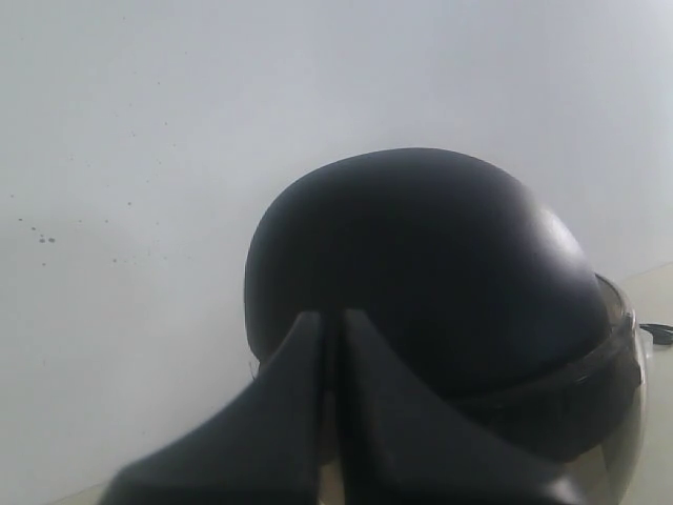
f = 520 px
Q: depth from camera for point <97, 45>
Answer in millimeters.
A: 542 mm.
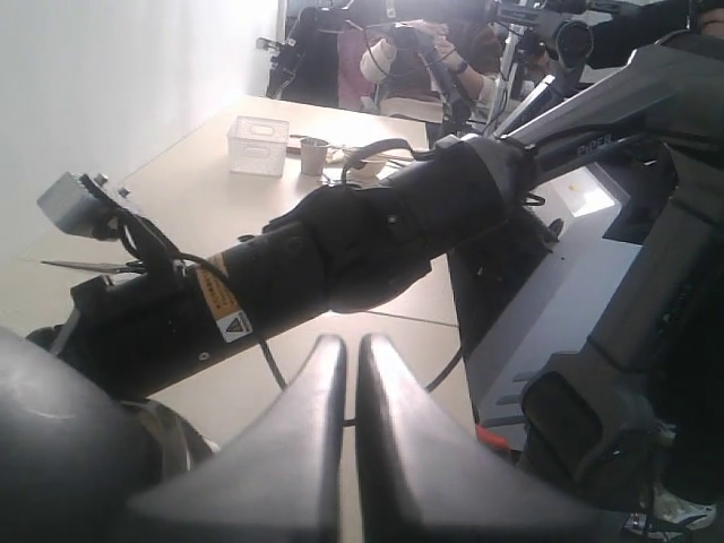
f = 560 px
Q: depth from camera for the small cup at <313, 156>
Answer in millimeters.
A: 1277 mm.
